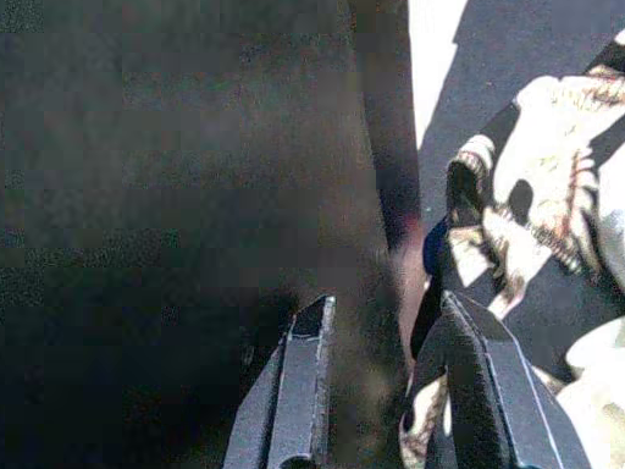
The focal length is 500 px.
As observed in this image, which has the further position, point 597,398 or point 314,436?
point 597,398

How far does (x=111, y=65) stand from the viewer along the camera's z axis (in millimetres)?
63

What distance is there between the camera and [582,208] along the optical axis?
20.6cm

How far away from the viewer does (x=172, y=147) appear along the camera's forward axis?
7.2cm

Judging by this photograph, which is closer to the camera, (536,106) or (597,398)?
(597,398)

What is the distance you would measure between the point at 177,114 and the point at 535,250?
20.3 centimetres

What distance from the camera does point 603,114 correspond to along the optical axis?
0.759 feet

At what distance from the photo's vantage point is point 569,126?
0.821ft

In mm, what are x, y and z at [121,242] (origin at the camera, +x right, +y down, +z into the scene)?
(-26, 1, 69)

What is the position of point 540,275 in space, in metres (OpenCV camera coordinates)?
(0.101, 0.018, 0.218)

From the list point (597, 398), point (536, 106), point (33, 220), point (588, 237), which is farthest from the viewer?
point (536, 106)

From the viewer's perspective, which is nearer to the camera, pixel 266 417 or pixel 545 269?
pixel 266 417

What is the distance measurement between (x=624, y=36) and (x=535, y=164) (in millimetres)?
103

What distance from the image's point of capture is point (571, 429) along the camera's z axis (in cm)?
6.9

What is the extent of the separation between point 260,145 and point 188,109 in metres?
0.019

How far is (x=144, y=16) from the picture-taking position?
0.065 meters

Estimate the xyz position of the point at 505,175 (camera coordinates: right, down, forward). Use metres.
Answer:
(0.107, -0.032, 0.272)

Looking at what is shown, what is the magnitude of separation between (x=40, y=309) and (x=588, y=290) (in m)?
0.198

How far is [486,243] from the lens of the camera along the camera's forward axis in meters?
0.269

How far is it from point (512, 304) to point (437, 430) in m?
0.070

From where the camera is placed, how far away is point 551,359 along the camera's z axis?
0.190 metres

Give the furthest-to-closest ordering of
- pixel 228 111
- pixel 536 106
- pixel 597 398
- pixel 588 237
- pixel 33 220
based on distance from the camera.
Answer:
pixel 536 106
pixel 588 237
pixel 597 398
pixel 228 111
pixel 33 220
